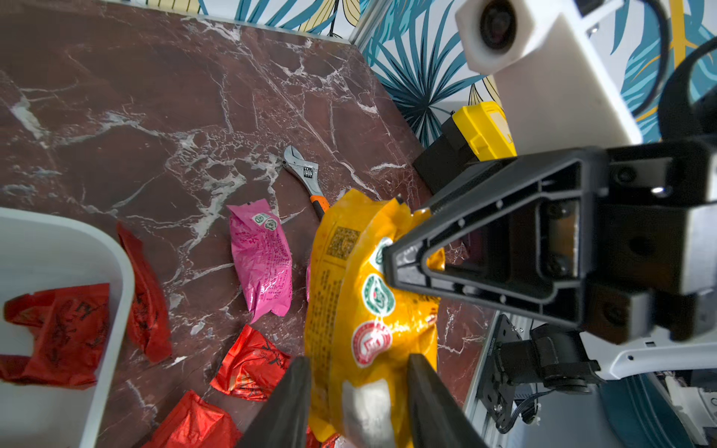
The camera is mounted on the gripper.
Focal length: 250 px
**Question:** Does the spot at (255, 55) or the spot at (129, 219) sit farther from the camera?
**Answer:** spot at (255, 55)

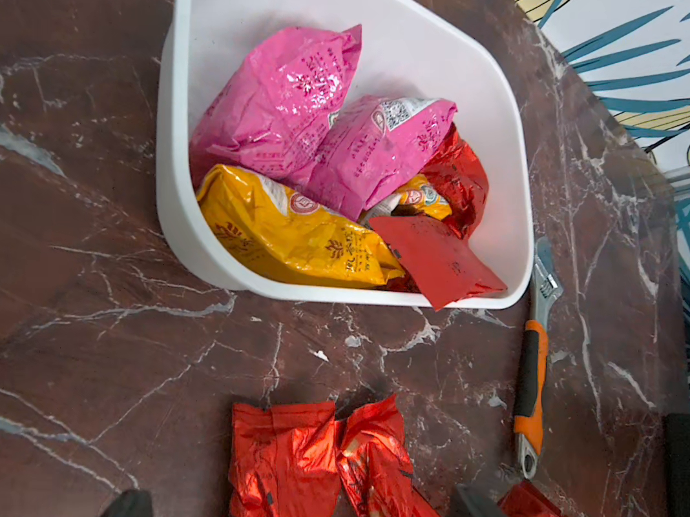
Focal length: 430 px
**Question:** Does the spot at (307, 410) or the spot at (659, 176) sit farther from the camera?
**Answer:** spot at (659, 176)

